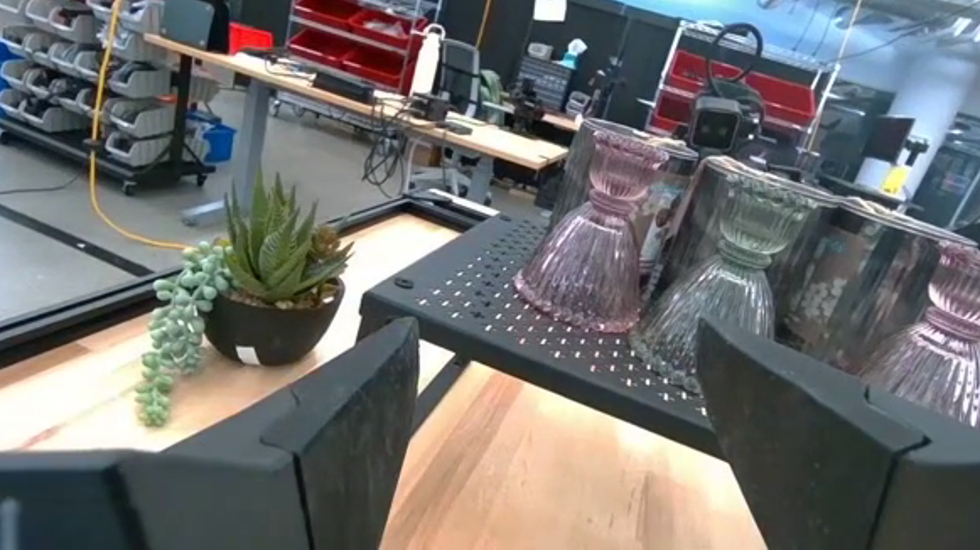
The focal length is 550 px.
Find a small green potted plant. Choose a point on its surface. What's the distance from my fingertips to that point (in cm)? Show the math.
Where the fingertips would meet: pixel (564, 347), depth ≈ 11.0 cm
Small green potted plant: pixel (252, 296), depth ≈ 36.4 cm
Ahead = object depth − fingertip depth = 36.4 − 11.0 = 25.4 cm
Right of the fingertips ≈ -18.5 cm
Down from the fingertips ≈ 1.1 cm
Straight-line distance = √(ahead² + right² + down²) = √(25.4² + (-18.5)² + 1.1²) = 31.4 cm
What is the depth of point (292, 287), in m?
0.366
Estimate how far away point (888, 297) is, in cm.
29.0
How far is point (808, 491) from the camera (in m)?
0.074
